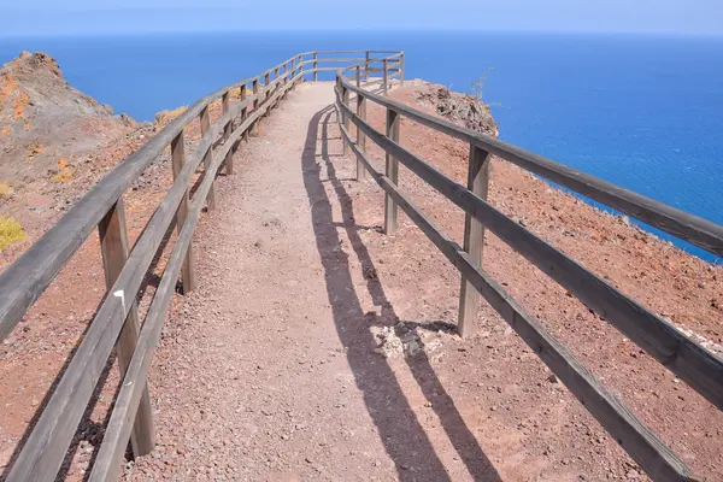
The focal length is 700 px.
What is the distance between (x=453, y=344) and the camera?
456 cm

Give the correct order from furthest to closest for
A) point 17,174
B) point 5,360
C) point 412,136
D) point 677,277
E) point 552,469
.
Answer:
point 17,174, point 412,136, point 677,277, point 5,360, point 552,469

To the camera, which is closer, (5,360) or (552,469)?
(552,469)

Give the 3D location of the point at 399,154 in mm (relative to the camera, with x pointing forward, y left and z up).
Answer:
(5535, -301, 683)

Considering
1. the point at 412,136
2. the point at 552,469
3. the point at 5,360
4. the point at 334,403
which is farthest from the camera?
the point at 412,136

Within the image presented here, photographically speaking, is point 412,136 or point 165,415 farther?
point 412,136

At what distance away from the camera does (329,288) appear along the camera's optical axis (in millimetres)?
5676

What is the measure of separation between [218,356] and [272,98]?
1285cm

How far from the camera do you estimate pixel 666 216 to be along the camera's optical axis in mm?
2223

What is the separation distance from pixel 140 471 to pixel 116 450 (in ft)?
2.62

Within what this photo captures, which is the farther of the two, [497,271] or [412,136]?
[412,136]

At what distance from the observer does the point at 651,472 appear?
7.29 ft

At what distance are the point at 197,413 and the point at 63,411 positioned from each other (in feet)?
6.81

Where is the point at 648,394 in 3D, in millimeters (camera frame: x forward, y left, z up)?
(3869, -1592, -851)

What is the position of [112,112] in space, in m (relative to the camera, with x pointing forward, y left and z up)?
(29.83, 10.63, 5.48)

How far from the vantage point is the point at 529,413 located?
377cm

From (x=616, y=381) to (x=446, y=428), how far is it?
1.06m

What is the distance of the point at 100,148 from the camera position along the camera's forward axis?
67.3 feet

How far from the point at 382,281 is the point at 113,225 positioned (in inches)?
121

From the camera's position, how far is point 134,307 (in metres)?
3.05

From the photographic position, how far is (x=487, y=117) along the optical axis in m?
27.7

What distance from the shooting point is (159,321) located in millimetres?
3621

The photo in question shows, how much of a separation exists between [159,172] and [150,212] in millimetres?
2751
